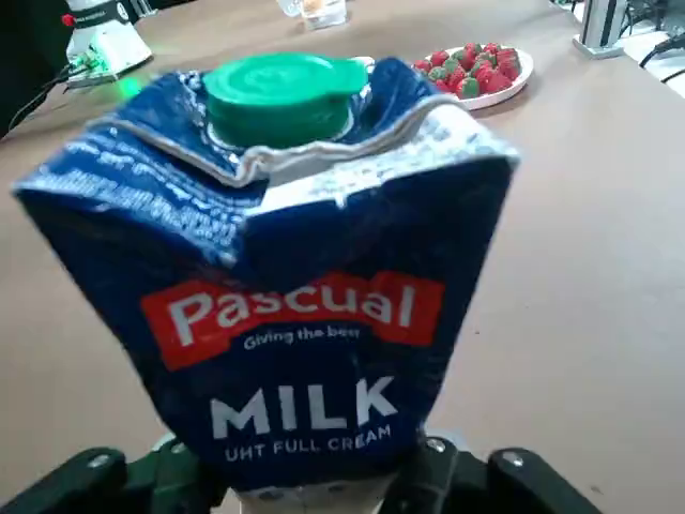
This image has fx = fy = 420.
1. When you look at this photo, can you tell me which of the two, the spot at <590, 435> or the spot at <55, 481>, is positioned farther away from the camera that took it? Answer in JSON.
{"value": "spot at <590, 435>"}
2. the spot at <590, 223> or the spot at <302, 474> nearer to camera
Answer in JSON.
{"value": "spot at <302, 474>"}
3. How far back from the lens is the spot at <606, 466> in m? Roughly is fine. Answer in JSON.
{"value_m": 0.25}
